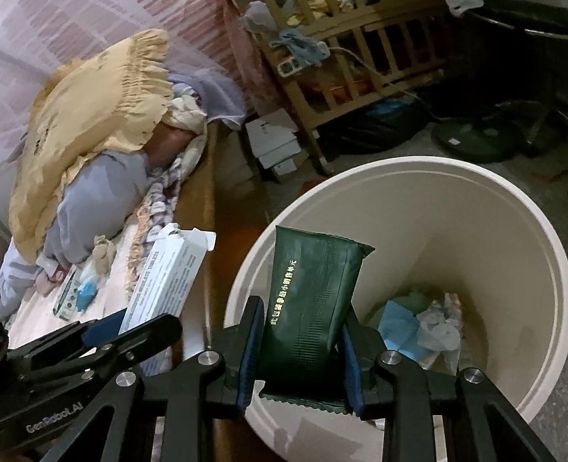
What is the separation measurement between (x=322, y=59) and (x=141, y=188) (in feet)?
2.131

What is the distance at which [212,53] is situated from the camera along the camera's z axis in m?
1.233

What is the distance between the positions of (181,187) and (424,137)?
2.986ft

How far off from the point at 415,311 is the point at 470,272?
0.097 meters

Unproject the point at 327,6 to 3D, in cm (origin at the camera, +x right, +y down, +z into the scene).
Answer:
(12.8, -69.7, 65.1)

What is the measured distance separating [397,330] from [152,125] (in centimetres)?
46.7

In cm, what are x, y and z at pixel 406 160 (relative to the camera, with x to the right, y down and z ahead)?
(11.4, -6.7, 23.7)

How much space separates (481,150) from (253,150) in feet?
2.735

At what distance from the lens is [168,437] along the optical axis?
46 millimetres

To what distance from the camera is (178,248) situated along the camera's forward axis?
0.551ft

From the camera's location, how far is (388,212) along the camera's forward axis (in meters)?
0.279

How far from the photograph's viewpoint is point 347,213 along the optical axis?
0.919 feet

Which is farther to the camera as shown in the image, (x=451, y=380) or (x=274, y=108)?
(x=274, y=108)

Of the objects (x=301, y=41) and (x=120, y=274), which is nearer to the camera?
(x=120, y=274)

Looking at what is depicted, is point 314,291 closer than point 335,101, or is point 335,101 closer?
point 314,291

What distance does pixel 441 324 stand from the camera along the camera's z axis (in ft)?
0.927

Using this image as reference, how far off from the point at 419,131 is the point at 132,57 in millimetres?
1002

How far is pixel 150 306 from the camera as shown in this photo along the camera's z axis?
15.2cm

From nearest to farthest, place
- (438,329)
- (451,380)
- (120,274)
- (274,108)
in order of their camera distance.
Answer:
1. (451,380)
2. (438,329)
3. (120,274)
4. (274,108)

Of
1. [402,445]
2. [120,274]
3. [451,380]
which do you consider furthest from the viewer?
[120,274]

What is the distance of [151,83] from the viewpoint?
42.1cm

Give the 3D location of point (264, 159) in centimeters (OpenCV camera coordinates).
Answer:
(-7.5, -27.5, 104.5)

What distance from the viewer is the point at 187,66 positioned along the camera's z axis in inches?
26.35
